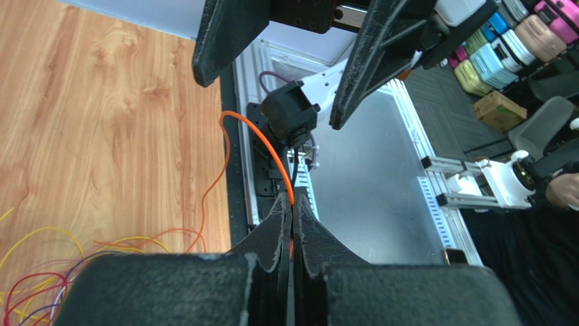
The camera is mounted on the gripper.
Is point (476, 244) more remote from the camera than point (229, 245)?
Yes

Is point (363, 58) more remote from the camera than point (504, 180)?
No

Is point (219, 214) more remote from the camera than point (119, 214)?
Yes

